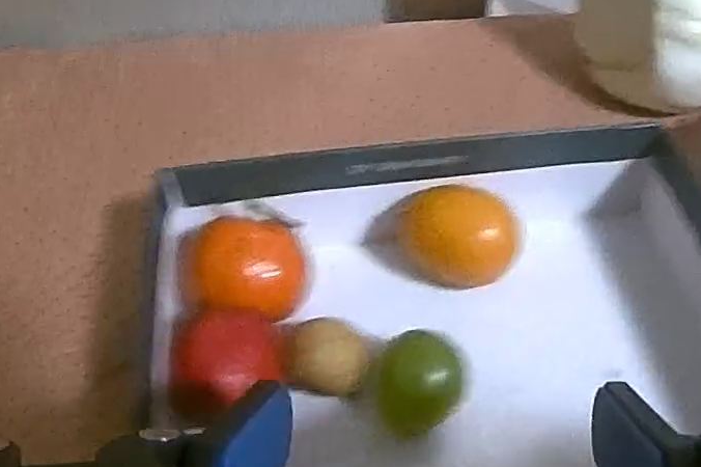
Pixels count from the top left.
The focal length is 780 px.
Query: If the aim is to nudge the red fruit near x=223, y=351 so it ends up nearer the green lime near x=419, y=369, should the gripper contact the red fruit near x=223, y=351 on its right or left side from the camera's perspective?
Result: left
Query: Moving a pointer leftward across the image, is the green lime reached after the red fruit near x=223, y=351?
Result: no
